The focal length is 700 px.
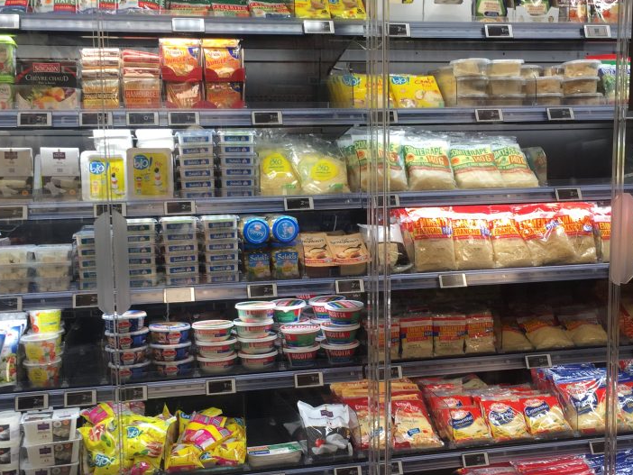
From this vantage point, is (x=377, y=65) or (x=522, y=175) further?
(x=522, y=175)

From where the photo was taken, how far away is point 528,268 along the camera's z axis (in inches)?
101

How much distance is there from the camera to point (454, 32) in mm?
2425

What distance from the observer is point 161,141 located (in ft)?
8.12

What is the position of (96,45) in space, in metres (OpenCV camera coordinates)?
(-0.73, -0.64, 2.36)

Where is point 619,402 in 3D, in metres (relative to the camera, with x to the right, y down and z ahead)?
(1.18, 0.64, 2.68)

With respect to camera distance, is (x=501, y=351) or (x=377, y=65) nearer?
(x=377, y=65)

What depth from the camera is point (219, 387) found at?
237cm

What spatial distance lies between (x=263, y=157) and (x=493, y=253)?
37.3 inches

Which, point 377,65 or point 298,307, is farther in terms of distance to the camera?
point 298,307

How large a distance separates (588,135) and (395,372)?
4.43 feet

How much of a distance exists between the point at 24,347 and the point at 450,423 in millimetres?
1533

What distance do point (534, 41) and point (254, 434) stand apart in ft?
6.20

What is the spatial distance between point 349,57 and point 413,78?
0.86 ft

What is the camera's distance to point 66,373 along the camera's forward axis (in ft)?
7.89

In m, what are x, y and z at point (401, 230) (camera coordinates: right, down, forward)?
(0.33, -0.03, 2.66)

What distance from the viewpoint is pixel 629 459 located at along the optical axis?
2.73 metres

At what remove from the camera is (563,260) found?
8.65ft

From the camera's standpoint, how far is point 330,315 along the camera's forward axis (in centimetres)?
261

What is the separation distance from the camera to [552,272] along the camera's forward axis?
2547mm

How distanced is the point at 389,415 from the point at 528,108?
119 cm
